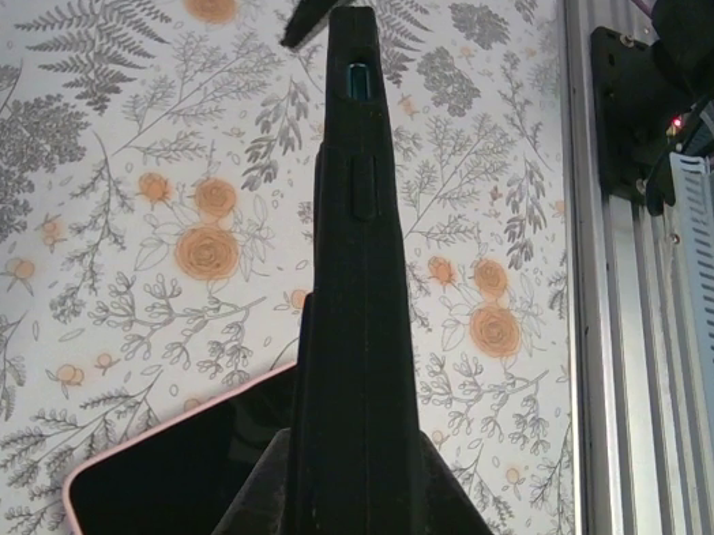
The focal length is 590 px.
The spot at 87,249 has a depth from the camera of 35 cm.
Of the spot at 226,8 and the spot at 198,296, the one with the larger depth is the spot at 226,8.
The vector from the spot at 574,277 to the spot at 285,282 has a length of 23 cm.
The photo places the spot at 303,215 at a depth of 40 cm.
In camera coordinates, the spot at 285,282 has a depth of 38 cm.
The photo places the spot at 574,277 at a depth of 46 cm.
